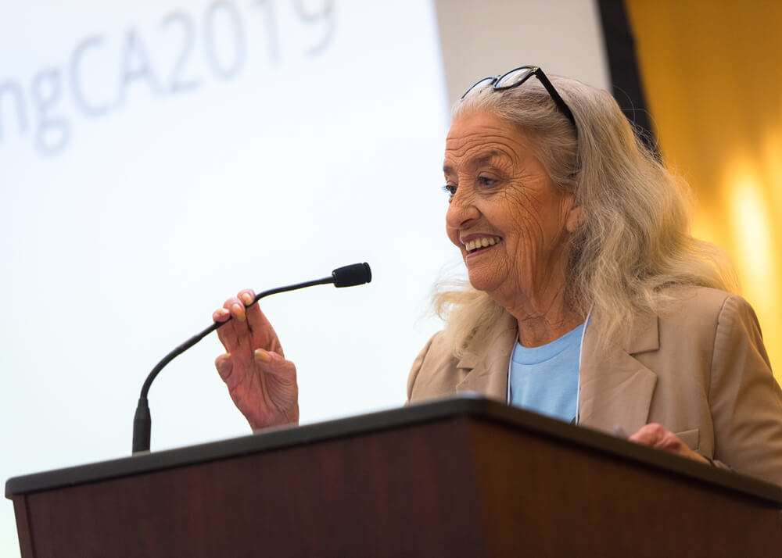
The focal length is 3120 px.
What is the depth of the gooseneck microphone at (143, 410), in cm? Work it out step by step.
Edges: (131, 443), (368, 263)
True size across the line of sight ≈ 28.9 cm
Apparent size = √((368 − 131)² + (443 − 263)²) = 298 px
Depth = focal length × true size / apparent size = 3120 × 28.9 / 298 = 302.6 cm
